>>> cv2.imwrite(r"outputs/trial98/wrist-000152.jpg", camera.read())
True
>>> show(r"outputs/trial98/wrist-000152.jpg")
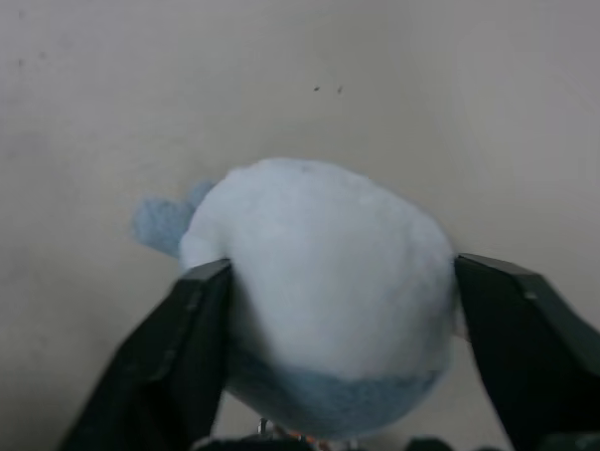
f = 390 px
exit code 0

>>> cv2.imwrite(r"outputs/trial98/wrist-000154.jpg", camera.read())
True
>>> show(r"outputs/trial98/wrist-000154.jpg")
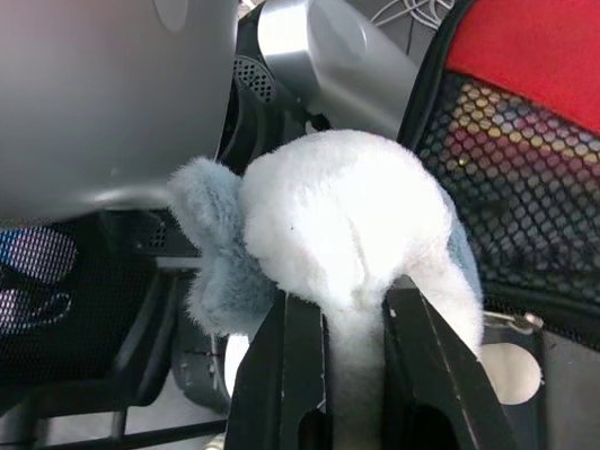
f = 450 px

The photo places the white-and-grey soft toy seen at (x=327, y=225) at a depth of 8 cm.
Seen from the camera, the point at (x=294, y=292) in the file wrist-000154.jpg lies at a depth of 8 cm.
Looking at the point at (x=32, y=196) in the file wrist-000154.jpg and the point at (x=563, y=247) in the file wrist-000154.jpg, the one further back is the point at (x=563, y=247) in the file wrist-000154.jpg.
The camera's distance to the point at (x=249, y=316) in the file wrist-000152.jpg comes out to 9 cm.
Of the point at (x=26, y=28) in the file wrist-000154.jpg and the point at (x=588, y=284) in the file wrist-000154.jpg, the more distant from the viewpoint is the point at (x=588, y=284) in the file wrist-000154.jpg.
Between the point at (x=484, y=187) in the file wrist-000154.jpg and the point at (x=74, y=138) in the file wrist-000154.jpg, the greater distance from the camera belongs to the point at (x=484, y=187) in the file wrist-000154.jpg.
